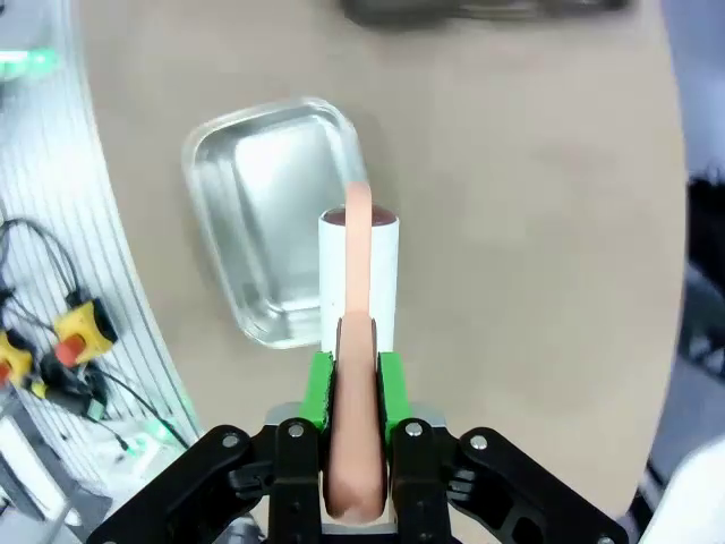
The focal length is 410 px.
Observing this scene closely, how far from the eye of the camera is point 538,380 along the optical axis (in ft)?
1.38

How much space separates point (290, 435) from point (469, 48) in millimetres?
338

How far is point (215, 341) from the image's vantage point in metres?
0.40

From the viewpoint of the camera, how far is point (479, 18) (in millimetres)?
299

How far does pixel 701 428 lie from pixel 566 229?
6.485 ft

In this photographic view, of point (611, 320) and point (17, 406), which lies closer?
point (611, 320)

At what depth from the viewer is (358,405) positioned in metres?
0.12

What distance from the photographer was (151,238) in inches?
14.37

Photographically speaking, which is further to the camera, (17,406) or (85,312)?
(17,406)

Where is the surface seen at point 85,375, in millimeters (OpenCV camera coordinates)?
(-469, 161, 570)

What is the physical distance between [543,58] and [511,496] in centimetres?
36.1

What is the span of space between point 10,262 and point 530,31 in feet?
2.66

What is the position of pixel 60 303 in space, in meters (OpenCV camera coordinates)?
(-0.499, 0.038, 0.547)

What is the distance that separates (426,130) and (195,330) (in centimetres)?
29.7

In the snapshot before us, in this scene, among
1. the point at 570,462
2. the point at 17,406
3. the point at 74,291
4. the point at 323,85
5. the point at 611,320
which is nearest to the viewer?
the point at 323,85

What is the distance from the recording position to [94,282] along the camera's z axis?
536mm

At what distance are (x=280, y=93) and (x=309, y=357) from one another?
253 millimetres

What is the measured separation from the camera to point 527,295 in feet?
1.26

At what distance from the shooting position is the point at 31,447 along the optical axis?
2.078 ft

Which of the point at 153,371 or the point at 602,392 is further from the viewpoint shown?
the point at 153,371

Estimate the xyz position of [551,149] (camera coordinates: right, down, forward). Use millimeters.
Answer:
(171, -120, 338)

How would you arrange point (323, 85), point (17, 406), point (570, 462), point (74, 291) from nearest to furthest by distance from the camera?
point (323, 85), point (570, 462), point (74, 291), point (17, 406)

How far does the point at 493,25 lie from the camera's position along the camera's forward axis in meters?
0.30
